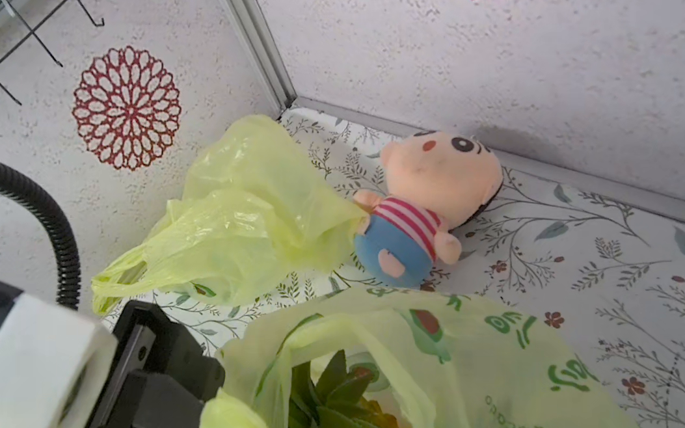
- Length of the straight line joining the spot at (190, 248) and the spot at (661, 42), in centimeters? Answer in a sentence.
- Between the spot at (190, 248) and the spot at (661, 42), the distance is 46.6 cm.
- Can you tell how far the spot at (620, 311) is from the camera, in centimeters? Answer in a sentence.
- The range from the camera to the spot at (620, 311) is 43.7 cm.
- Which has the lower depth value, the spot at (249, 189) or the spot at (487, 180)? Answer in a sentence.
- Measured from the camera, the closer of the spot at (249, 189) and the spot at (487, 180) is the spot at (487, 180).
